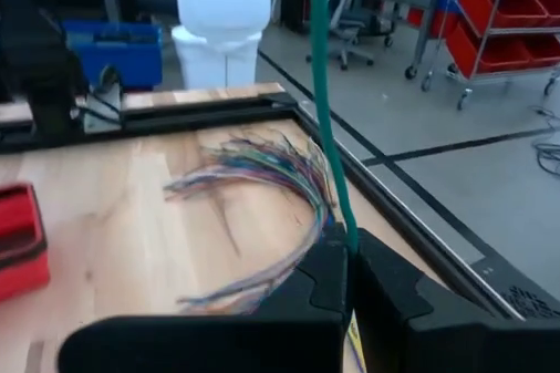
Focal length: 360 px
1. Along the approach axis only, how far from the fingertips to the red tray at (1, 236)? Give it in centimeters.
Around 21.8 cm.
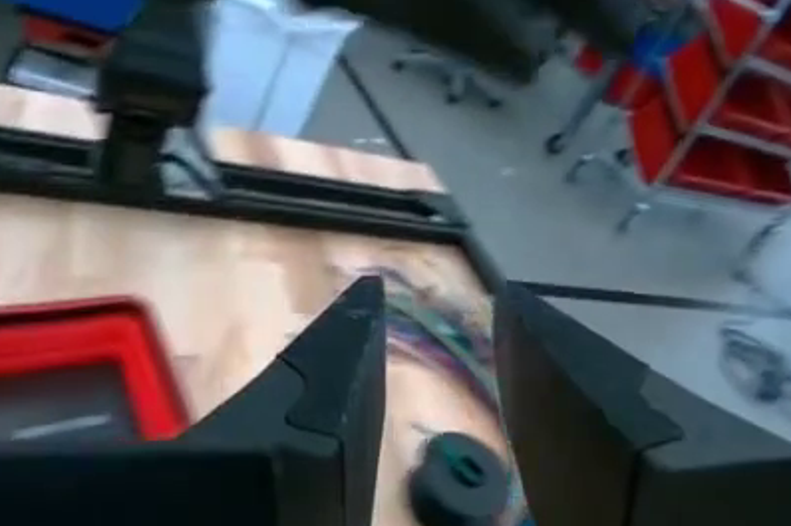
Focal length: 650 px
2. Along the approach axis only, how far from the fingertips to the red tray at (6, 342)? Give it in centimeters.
Around 22.8 cm.
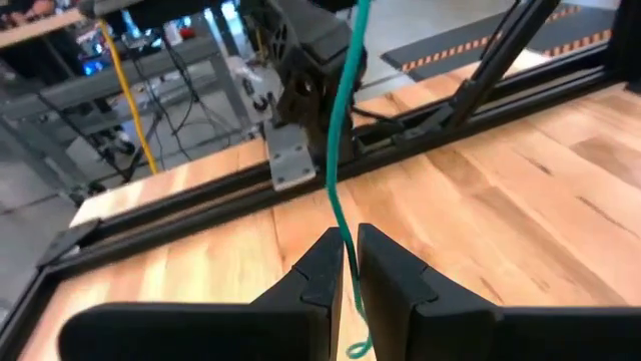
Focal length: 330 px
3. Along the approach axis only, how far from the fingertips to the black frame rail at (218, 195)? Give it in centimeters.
Around 28.9 cm.
